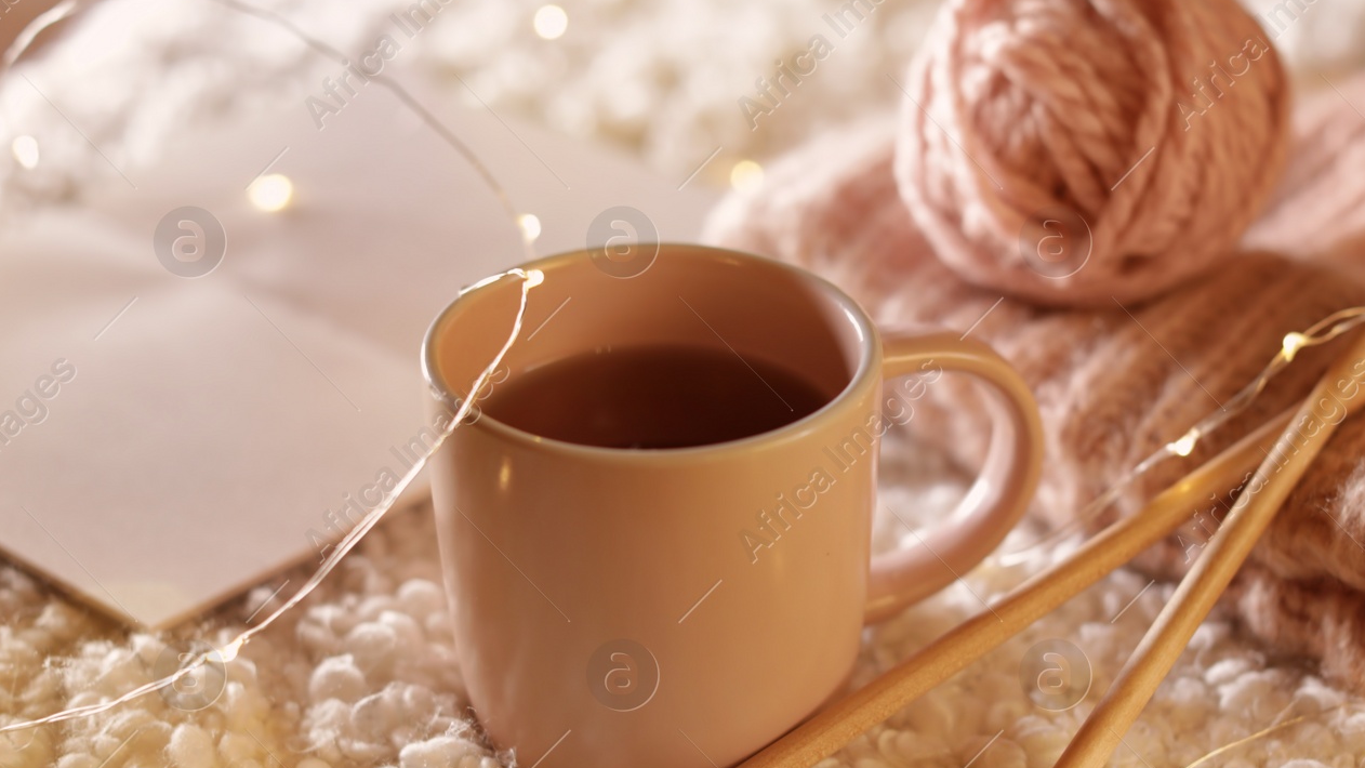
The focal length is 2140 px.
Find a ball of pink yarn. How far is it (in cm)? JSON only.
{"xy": [1089, 127], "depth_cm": 47.8}
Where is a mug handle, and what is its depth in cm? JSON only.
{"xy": [989, 487], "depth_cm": 44.9}
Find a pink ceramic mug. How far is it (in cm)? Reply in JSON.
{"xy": [688, 534], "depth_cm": 37.7}
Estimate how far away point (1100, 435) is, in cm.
47.7
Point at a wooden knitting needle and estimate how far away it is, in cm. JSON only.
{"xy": [1067, 580], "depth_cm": 44.2}
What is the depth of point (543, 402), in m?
0.42
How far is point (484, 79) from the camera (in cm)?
67.0
